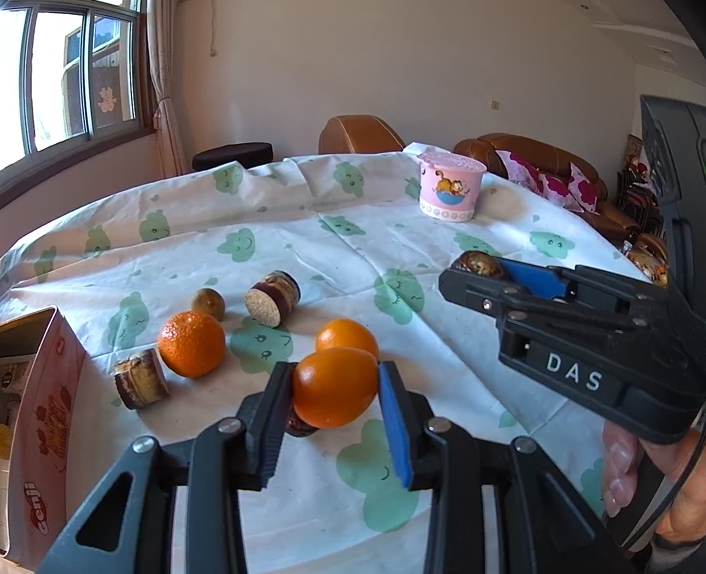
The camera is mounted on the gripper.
Of the point at 536,334 and the point at 212,335, the one in front from the camera's view is the point at 536,334.
Straight-line distance, the point at 153,173 to the point at 265,495: 2349 millimeters.
The 3D distance between the point at 211,91 and the point at 536,334 comes to 2676 millimeters.
Taking the point at 265,495 as the reference, the point at 153,173 is farther away by 1590 millimeters.
